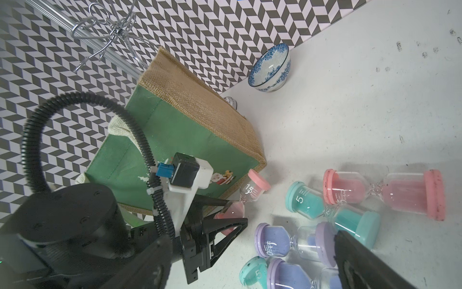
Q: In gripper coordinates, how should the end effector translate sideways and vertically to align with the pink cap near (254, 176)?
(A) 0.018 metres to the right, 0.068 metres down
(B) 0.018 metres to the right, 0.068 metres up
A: A
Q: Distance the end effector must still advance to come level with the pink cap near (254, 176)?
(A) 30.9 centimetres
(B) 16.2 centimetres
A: B
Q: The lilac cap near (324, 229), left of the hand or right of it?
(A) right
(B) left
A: A
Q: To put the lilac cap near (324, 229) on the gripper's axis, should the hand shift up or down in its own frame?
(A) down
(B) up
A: A
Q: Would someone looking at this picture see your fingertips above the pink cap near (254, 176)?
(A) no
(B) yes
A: A
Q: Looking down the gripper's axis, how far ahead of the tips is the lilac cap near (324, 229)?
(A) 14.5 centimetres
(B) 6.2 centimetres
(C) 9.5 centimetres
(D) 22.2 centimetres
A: B
